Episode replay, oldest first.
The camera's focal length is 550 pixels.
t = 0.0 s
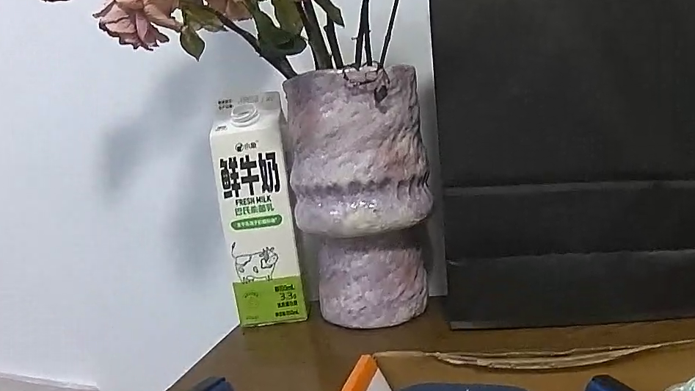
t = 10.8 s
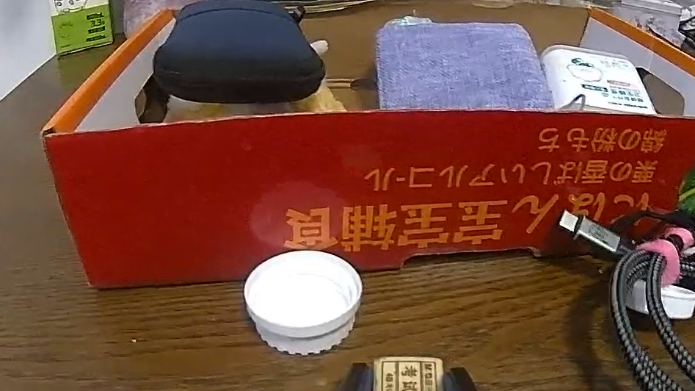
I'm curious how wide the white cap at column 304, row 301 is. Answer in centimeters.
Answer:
about 4.2 centimetres
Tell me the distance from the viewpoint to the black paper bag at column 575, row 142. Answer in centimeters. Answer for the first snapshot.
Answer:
about 46.0 centimetres
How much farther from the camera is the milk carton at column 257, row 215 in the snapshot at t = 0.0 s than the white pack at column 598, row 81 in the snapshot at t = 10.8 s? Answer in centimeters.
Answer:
24.6 centimetres
